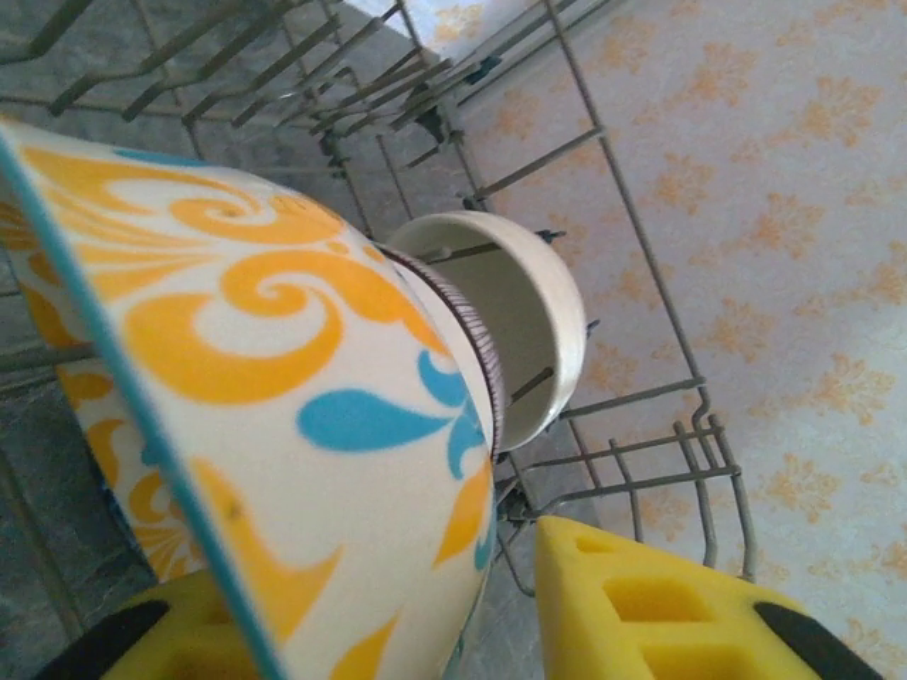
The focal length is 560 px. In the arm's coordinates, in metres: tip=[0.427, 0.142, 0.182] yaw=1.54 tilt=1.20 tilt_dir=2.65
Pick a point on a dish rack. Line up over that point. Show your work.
Dish rack: pixel (326, 91)
Going straight down, the gripper lands at: (96, 600)
Error right in the picture ≈ 0.049 m
Error up in the picture ≈ 0.324 m
Picture right, in the arm's axes = (cos(yaw), sin(yaw)) = (cos(1.54), sin(1.54)) = (0.031, 1.000)
Picture up, in the arm's axes = (-sin(yaw), cos(yaw)) = (-1.000, 0.031)
Move = error right × picture right + error up × picture up = 0.049 × (0.031, 1.000) + 0.324 × (-1.000, 0.031) = (-0.322, 0.059) m
Goal = tip + move = (0.427, 0.142) + (-0.322, 0.059) = (0.105, 0.201) m
Distance to move = √((-0.322)² + 0.059²) = 0.327 m
Lined up before the move (within 0.02 m)? 0.327 ≥ 0.02, so no
